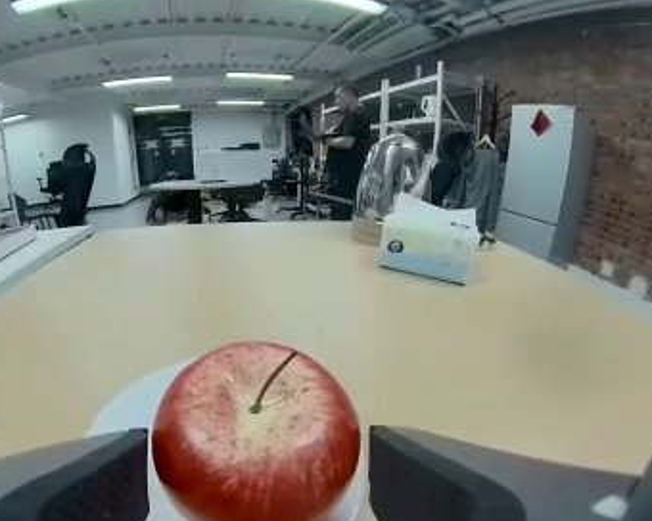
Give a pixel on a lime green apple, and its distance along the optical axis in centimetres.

No lime green apple visible.

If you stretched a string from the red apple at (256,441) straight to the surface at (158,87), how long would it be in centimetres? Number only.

622.9

